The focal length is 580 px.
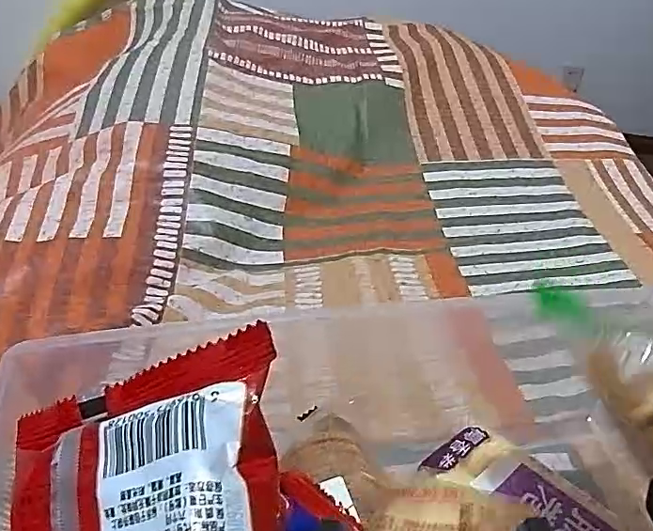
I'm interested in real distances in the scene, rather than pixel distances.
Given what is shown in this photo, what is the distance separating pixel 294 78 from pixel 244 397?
456 millimetres

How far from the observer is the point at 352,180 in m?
0.468

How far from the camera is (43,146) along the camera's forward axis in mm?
426

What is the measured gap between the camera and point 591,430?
23.6 cm

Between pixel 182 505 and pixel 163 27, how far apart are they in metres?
0.528

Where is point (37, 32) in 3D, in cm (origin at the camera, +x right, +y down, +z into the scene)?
(-70.3, -58.2, 118.0)

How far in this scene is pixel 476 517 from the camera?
0.102 metres

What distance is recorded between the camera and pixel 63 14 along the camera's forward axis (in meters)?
1.176

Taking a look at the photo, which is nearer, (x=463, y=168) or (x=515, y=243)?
(x=515, y=243)

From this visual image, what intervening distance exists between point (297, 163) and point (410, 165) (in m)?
0.098

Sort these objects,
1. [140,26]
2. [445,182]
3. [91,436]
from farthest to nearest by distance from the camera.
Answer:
[140,26] > [445,182] > [91,436]

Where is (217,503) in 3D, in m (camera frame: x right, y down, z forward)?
(-0.024, 0.047, 0.110)

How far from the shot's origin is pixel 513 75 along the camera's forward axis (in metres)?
0.584

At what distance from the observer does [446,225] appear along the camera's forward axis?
16.87 inches

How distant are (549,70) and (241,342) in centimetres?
171.6

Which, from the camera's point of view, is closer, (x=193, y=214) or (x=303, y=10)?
(x=193, y=214)

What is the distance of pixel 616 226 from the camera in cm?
41.9

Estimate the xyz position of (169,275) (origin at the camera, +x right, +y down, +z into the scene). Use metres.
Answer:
(-0.100, 0.004, 0.361)

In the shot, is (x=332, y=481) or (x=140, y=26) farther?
(x=140, y=26)

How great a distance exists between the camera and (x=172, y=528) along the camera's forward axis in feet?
0.349

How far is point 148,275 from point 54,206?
9.7 cm

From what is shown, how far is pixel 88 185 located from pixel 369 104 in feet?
0.856

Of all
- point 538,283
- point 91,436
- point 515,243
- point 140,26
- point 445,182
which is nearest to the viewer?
point 91,436
